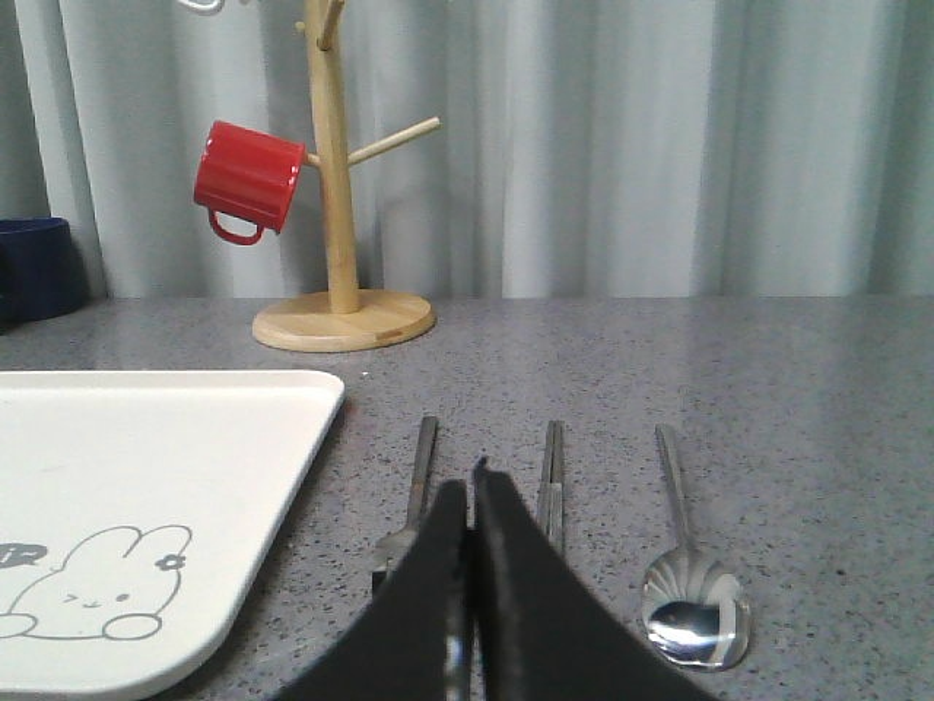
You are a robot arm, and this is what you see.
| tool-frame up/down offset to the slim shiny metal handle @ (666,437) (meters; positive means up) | -0.120 |
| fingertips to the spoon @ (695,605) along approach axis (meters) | 0.108 |
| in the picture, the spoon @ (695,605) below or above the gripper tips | below |
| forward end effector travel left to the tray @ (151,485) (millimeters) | 207 |
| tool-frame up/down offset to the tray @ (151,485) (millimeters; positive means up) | -123 |
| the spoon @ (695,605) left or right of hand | right |
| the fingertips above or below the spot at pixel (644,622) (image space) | above |
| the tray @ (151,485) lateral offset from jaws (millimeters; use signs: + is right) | -157 |
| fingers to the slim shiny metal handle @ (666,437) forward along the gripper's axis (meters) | 0.252 |
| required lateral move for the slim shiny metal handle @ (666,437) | right |
